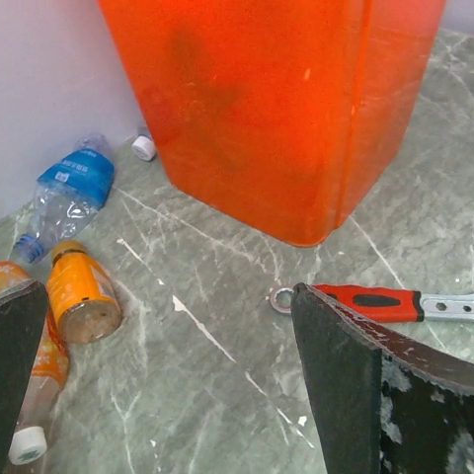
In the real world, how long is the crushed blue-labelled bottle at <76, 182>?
approximately 17.3cm
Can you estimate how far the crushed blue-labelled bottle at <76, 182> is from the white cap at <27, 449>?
approximately 32.0cm
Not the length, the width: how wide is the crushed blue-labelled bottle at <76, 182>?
approximately 9.1cm
